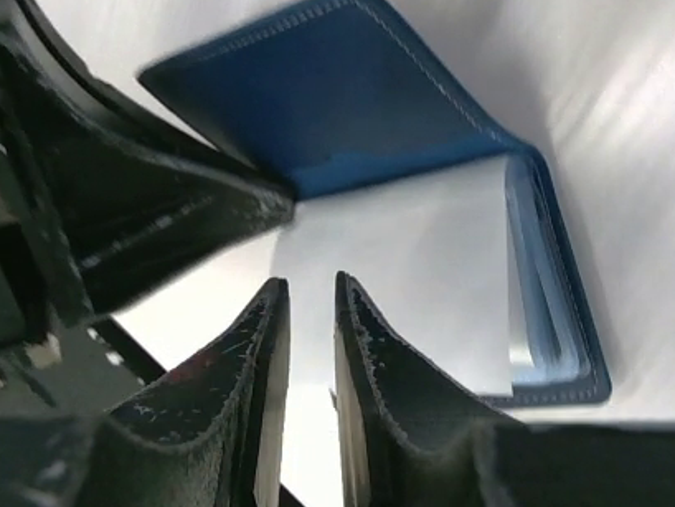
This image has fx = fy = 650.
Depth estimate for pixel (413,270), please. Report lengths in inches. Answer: Roughly 7.6 inches.
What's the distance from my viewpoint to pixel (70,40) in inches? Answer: Approximately 11.7 inches.
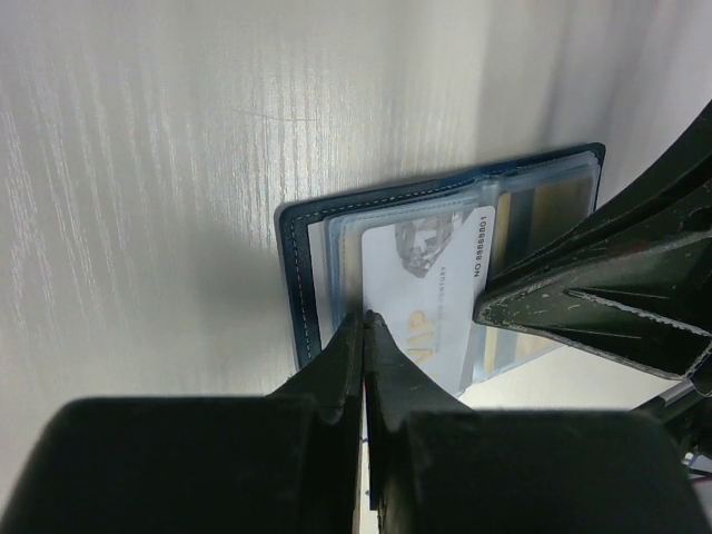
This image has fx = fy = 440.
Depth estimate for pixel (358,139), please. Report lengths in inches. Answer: Roughly 5.4 inches.
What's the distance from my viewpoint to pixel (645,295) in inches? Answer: Approximately 6.2 inches.
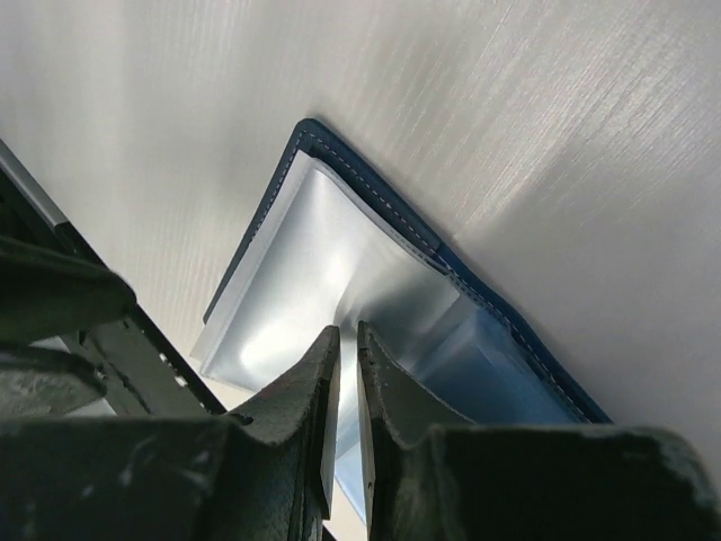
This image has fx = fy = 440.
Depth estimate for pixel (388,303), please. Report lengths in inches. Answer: Roughly 5.4 inches.
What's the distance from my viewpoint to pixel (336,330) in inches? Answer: Approximately 5.4 inches.
